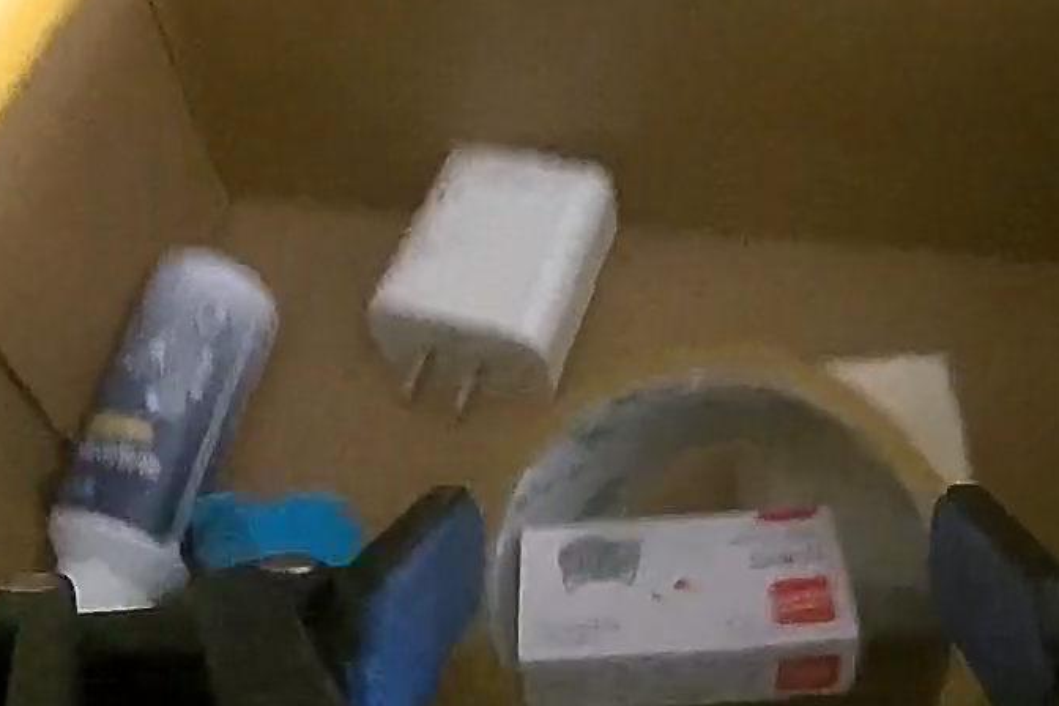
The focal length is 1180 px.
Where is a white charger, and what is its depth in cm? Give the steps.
Position in the image: (489, 279)
Edge pixels: (452, 376), (534, 153)
Apparent size = sqrt((534 - 452)**2 + (376 - 153)**2) = 238 px
Physical size ~ 5.7 cm
Distance = focal length * physical size / apparent size = 1180 * 5.7 / 238 = 28.3 cm
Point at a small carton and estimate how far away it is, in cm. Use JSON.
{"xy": [735, 607], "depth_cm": 16.0}
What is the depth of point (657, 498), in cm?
20.6
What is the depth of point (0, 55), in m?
0.20
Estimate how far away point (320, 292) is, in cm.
29.5
